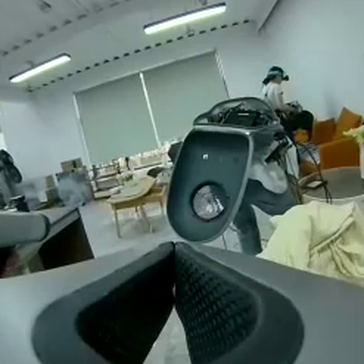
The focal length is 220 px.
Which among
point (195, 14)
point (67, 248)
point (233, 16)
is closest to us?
point (67, 248)

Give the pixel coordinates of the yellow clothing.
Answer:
[335, 243]

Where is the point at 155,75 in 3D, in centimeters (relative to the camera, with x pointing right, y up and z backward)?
(-53.9, 212.1, -411.1)

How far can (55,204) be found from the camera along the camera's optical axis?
4606 millimetres

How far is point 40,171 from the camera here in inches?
190.40

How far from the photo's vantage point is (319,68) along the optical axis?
8.086ft

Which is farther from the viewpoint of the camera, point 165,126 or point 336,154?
point 165,126

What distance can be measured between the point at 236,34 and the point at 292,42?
1330 millimetres

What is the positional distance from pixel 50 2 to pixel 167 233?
117.59 inches

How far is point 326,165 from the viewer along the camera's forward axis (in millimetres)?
2010

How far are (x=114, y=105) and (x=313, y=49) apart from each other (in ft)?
12.36

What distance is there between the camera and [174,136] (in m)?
4.46

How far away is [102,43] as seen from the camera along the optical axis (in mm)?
3243

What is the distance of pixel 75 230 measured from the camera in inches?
52.91

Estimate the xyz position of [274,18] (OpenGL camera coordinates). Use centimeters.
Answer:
(165.8, 277.0, -304.1)

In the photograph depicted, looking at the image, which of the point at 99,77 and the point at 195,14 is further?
the point at 99,77

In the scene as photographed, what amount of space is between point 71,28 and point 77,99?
7.027ft

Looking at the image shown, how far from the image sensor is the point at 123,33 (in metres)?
3.09
